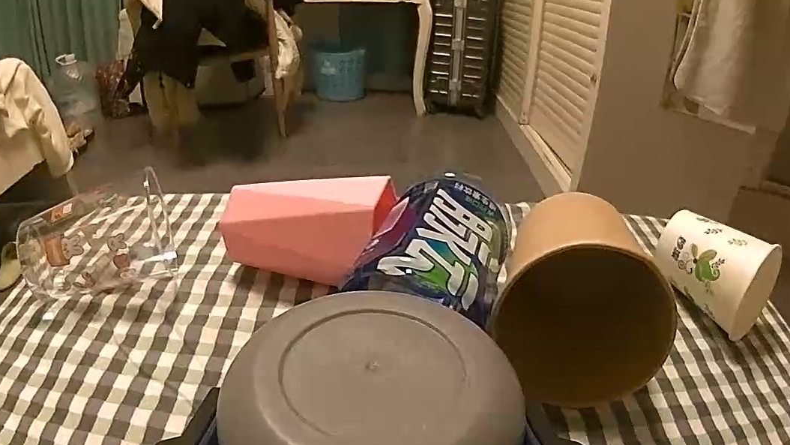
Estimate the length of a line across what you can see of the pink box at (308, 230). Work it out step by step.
Real size ≈ 5.7 cm
Edge pixels: (306, 180), (312, 281)
Size in the image = √((312 - 306)² + (281 - 180)²) = 101 px
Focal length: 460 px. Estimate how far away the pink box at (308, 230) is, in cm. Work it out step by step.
Distance from the camera = focal length × real size / size in the image = 460 × 5.7 / 101 = 26.0 cm
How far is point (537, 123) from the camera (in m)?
1.692
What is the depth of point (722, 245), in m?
0.229
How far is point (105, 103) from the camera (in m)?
2.246
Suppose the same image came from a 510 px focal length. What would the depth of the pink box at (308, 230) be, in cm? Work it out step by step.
Distance from the camera = focal length × real size / size in the image = 510 × 5.7 / 101 = 28.8 cm
